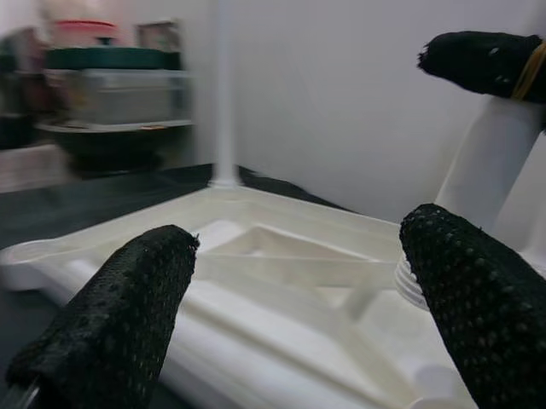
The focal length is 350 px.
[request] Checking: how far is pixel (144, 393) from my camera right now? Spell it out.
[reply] seven centimetres
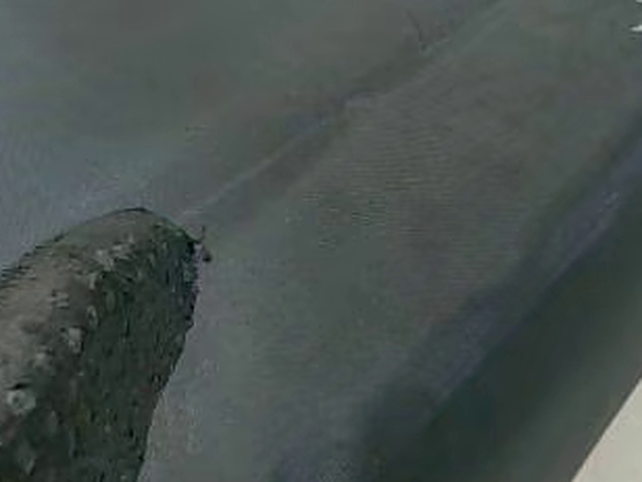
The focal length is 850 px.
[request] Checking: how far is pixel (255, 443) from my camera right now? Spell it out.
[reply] seventeen centimetres
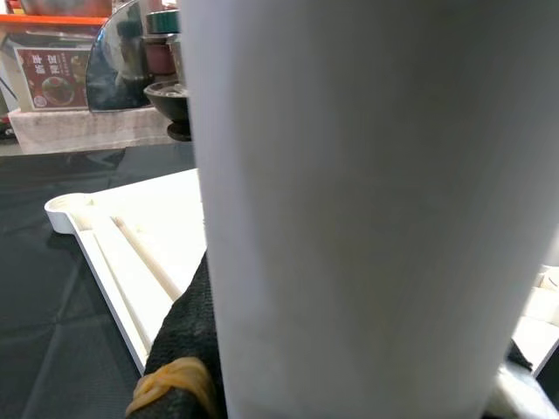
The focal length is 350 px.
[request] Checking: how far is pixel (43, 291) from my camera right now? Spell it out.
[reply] thirty-five centimetres
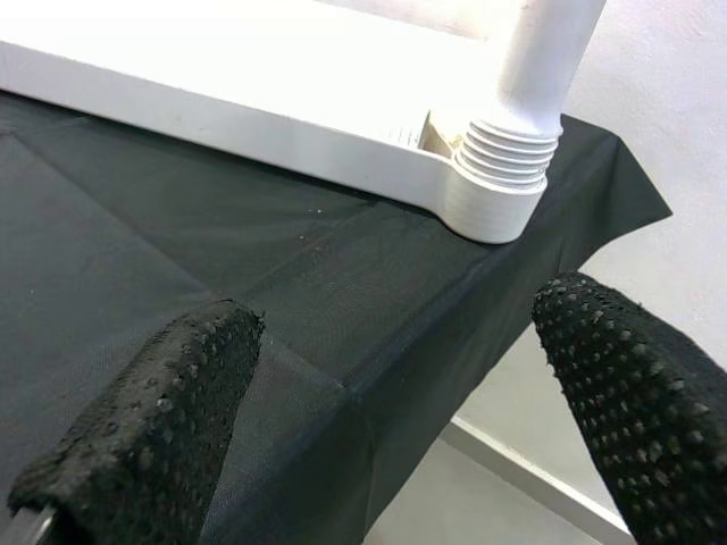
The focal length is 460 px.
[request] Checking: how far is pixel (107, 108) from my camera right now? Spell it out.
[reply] thirty-two centimetres
